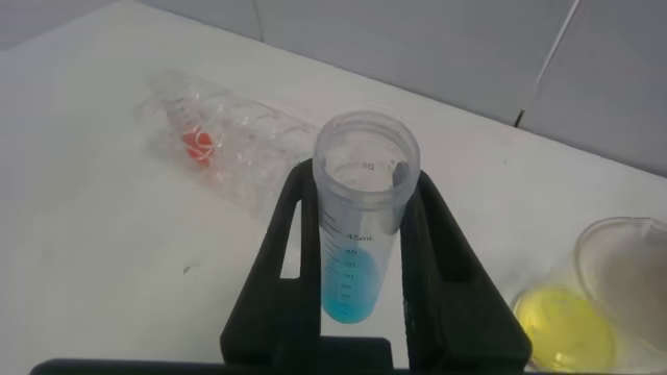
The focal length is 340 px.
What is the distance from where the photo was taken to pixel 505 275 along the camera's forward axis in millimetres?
294

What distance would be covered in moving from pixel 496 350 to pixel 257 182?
0.329 metres

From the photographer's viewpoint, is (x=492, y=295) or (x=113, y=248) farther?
(x=113, y=248)

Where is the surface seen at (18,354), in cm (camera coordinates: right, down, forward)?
(-27.7, 14.5, 29.7)

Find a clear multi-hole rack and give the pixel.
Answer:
[240, 130]

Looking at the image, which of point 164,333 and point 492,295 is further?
point 164,333

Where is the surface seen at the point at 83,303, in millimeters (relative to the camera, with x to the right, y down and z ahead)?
(-235, 107, 319)

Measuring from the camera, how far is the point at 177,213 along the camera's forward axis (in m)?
0.368

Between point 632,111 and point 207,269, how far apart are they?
0.432 meters

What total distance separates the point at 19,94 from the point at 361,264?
0.712 metres

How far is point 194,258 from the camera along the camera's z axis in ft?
1.086

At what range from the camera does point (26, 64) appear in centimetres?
61.5

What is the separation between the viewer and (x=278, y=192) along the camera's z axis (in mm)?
360

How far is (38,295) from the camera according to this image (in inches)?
12.98

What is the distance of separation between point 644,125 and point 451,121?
0.593 feet

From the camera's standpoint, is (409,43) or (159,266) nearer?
(159,266)

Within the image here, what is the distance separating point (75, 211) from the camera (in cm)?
39.3

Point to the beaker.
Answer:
(610, 259)

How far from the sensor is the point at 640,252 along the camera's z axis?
29.5cm
